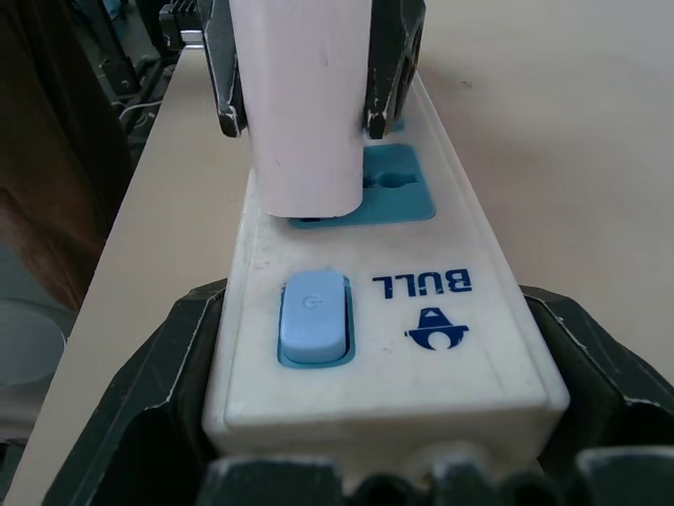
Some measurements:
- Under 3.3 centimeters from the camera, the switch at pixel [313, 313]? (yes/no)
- no
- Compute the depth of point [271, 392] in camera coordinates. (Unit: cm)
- Looks like 6 centimeters.
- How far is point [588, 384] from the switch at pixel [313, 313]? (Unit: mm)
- Around 44 millimeters, point to point.
